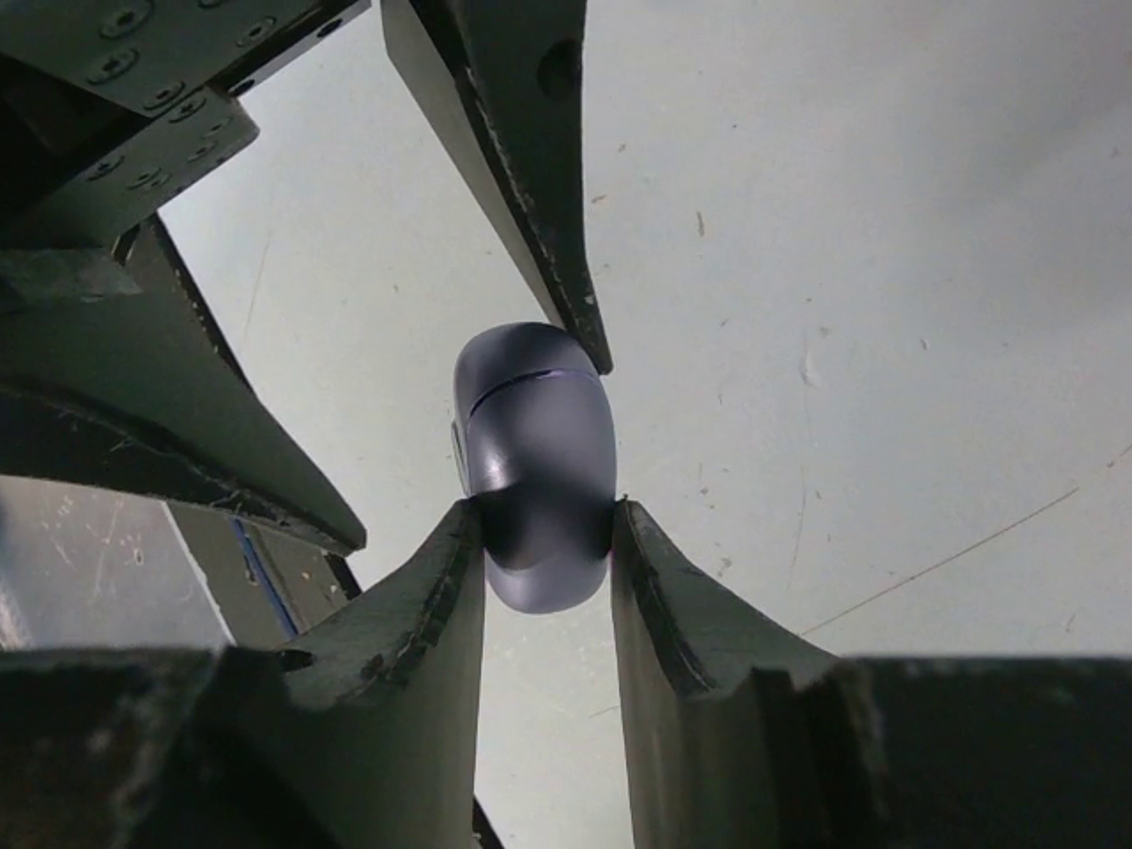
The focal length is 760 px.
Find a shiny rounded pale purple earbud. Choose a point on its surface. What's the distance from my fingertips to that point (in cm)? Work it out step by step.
Where the fingertips would meet: at (552, 515), depth ~ 14.9 cm
Shiny rounded pale purple earbud: at (535, 437), depth ~ 13.0 cm
Ahead = object depth - fingertip depth = 13.0 - 14.9 = -1.9 cm
Right of the fingertips ~ -0.3 cm
Down from the fingertips ~ -1.5 cm
Straight-line distance = sqrt(ahead**2 + right**2 + down**2) = sqrt((-1.9)**2 + (-0.3)**2 + (-1.5)**2) = 2.4 cm
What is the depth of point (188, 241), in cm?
39.9
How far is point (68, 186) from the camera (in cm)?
11.3
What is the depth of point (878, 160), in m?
0.198
